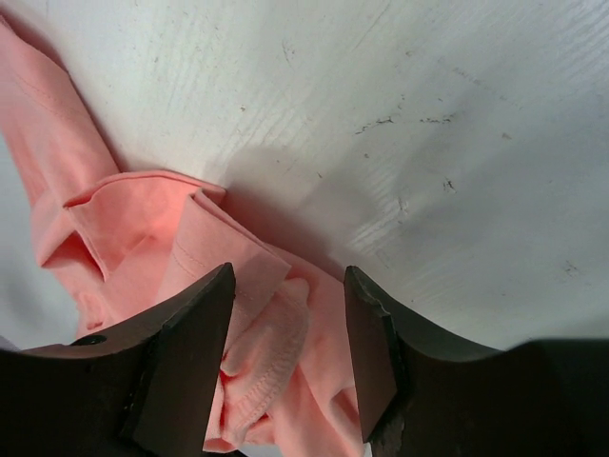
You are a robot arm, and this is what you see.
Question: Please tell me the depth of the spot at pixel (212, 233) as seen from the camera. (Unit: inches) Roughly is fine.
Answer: 6 inches

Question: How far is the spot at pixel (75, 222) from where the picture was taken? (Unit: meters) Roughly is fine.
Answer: 0.20 meters

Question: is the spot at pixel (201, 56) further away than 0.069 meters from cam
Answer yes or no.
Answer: yes

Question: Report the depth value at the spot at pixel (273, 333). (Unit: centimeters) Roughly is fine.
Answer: 16 centimeters

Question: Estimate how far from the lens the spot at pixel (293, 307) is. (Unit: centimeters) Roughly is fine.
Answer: 16 centimeters

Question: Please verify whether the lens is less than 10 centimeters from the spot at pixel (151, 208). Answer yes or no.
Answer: no

